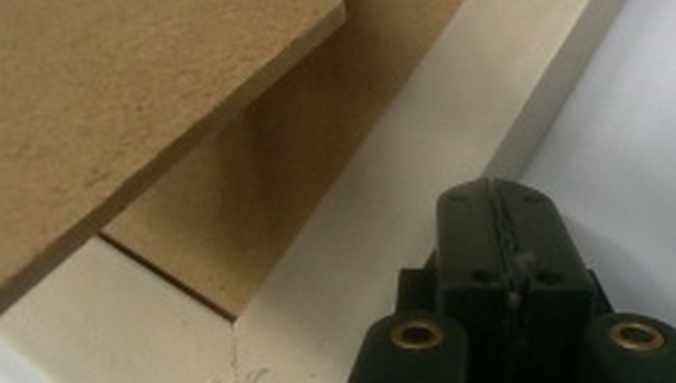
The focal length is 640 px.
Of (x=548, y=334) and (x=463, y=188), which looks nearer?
(x=548, y=334)

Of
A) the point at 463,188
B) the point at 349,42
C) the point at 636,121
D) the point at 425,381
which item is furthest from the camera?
the point at 349,42

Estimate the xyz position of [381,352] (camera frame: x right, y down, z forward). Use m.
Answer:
(0.005, 0.018, 0.071)

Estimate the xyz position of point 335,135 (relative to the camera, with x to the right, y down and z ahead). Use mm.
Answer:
(0, -14, 163)

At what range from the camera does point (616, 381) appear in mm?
60

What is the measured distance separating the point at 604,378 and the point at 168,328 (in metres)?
0.097

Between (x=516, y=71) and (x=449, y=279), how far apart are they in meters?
0.090

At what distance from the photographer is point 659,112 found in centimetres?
14.0

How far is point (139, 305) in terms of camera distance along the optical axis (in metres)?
0.143

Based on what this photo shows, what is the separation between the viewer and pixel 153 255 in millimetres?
154

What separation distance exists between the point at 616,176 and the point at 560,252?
0.066m

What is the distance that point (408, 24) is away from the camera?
174 millimetres

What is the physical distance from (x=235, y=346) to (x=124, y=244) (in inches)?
1.84

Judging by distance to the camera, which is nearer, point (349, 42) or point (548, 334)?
point (548, 334)

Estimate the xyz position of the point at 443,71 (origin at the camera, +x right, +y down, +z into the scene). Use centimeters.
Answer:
(2.7, -3.1, 16.1)

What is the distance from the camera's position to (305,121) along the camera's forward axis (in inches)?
6.59

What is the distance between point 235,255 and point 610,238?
0.082 m

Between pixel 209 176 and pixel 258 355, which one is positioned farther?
pixel 209 176

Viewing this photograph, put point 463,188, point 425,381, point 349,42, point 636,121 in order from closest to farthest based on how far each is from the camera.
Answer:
point 425,381 → point 463,188 → point 636,121 → point 349,42

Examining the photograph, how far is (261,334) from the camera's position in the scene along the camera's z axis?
129 millimetres

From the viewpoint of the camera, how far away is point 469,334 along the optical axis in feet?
0.250

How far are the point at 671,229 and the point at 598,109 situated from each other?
35 mm

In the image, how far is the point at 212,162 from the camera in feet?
0.557
